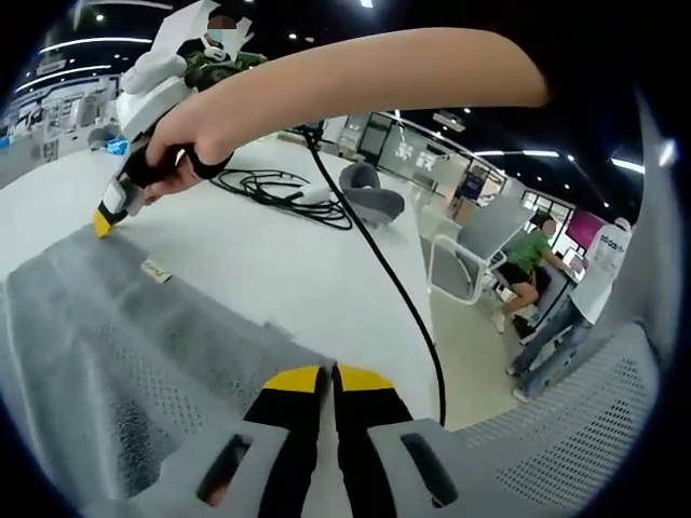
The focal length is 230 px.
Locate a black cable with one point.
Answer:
(281, 189)

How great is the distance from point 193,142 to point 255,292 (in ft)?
0.458

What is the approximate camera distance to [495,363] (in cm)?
143.4

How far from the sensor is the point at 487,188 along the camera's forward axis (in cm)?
489.7

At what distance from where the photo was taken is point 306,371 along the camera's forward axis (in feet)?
0.332

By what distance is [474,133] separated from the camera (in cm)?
446.9

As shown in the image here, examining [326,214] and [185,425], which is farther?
[326,214]

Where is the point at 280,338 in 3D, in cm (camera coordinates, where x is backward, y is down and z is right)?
(-16.4, 5.7, -4.3)

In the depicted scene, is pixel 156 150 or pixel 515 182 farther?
pixel 515 182

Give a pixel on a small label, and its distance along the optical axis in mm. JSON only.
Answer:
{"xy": [157, 271], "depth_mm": 163}

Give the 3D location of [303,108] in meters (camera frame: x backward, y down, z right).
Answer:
(-0.113, -0.092, -0.020)

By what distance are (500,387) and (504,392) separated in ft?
0.198

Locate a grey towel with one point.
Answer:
[131,345]

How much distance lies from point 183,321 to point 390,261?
285 mm

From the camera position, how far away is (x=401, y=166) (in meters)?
5.548

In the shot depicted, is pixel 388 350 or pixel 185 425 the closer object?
pixel 185 425

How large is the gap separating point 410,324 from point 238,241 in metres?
0.217

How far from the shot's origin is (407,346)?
20.2cm

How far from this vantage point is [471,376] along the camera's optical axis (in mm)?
1265

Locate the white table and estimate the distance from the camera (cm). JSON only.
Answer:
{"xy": [301, 271], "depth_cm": 24.6}

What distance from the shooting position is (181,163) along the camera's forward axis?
158mm
